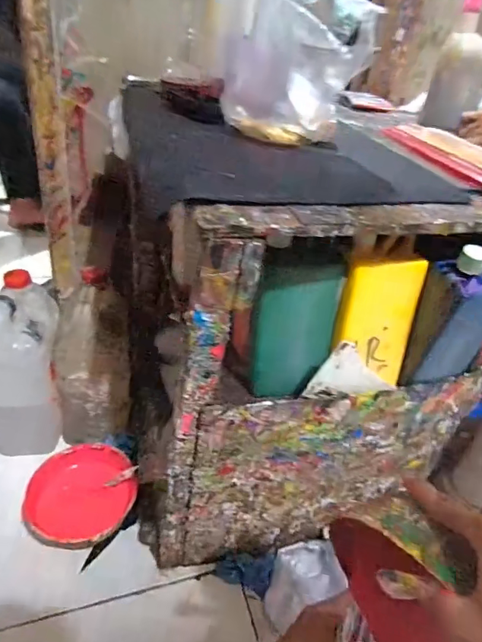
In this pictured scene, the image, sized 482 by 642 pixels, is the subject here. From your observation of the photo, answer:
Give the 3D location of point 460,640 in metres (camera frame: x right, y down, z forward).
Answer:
(0.129, 0.187, 0.263)

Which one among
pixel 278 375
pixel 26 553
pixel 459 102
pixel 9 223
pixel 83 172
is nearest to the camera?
pixel 278 375

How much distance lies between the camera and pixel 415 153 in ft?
1.938

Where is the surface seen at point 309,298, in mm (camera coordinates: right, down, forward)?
(81, -27, 525)

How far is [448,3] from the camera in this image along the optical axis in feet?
3.270

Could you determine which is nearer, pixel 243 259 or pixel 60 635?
pixel 243 259

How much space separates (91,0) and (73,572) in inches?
38.45

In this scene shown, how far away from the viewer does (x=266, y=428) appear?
1.773 feet

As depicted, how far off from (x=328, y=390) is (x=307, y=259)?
0.520 ft

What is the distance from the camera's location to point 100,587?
0.728 metres

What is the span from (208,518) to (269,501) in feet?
0.298

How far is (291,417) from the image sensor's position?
0.537m

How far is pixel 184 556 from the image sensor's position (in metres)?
0.700

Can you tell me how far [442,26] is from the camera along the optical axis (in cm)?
102.6

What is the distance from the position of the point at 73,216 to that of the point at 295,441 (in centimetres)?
74.7

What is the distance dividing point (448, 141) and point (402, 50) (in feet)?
1.658

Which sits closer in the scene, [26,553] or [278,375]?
[278,375]

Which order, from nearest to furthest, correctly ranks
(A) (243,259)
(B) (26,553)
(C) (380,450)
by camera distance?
(A) (243,259) → (C) (380,450) → (B) (26,553)

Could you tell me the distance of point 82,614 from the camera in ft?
2.247

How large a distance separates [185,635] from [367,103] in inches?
40.22

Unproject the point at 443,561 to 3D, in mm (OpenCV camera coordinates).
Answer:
(134, 159, 297)

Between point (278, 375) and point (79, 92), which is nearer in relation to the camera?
point (278, 375)

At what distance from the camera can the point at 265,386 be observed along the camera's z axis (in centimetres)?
55.1
